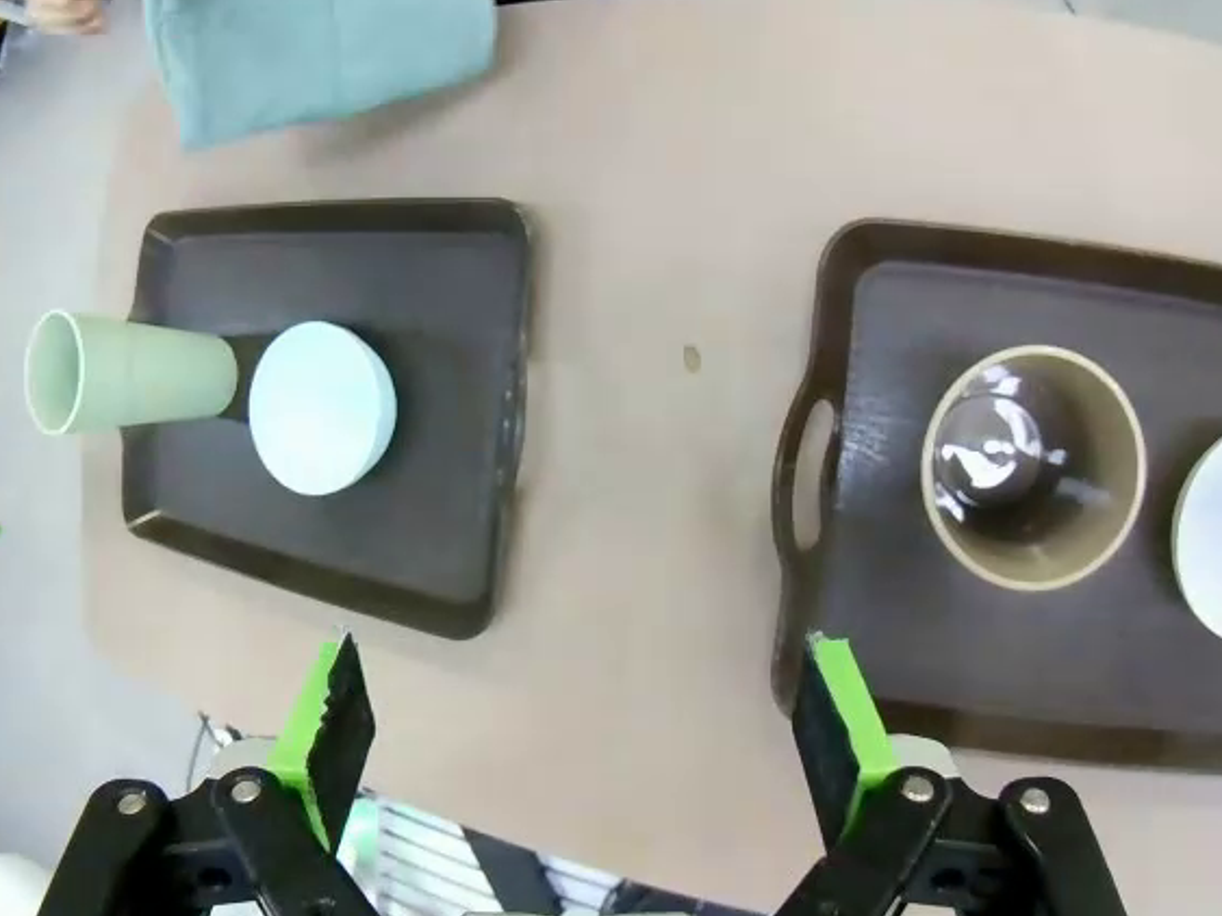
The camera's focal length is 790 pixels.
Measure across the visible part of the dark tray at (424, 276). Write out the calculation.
True size: about 31.7 cm
Edge pixels: (314, 597), (336, 204)
Size in the image = sqrt((336 - 314)^2 + (597 - 204)^2) = 394 px
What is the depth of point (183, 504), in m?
0.73
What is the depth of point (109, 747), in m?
2.14
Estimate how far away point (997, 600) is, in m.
0.39
